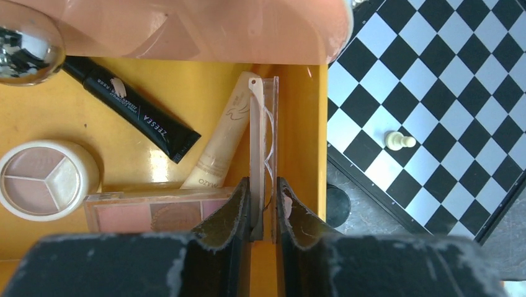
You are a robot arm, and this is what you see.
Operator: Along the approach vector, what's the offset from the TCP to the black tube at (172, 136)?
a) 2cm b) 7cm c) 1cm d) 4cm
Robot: d
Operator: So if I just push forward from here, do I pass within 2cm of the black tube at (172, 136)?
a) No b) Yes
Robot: a
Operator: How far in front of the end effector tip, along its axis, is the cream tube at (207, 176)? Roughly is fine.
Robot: 2cm.
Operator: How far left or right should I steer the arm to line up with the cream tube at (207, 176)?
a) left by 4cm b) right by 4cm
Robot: a
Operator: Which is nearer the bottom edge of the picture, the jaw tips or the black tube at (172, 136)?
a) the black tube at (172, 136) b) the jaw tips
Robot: b
